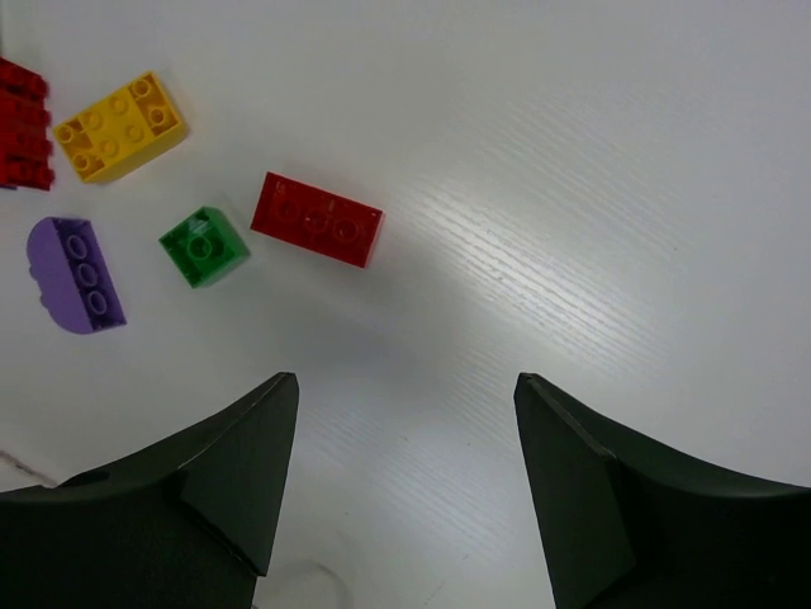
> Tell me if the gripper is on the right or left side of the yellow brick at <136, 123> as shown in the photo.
right
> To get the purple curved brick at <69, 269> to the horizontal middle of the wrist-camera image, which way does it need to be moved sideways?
right
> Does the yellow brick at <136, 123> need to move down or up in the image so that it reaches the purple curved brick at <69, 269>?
down
